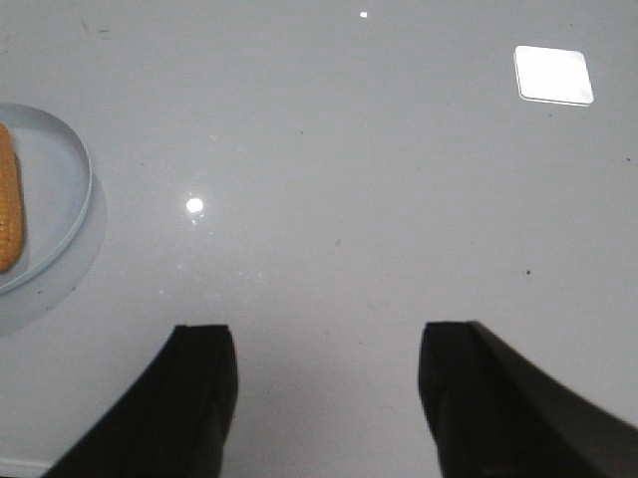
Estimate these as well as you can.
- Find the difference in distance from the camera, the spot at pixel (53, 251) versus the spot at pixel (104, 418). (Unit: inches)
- 10.9 inches
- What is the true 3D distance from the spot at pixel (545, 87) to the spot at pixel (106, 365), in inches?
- 18.2 inches
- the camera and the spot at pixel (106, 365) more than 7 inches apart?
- yes
